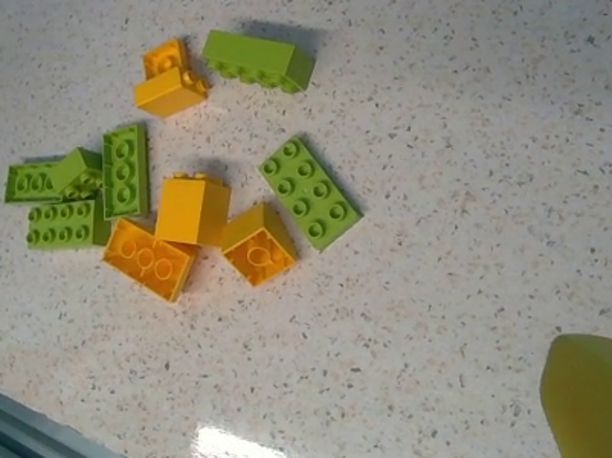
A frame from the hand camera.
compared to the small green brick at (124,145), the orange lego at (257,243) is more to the right in this shot.
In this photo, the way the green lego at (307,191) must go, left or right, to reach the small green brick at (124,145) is left.
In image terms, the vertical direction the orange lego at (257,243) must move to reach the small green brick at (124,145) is up.
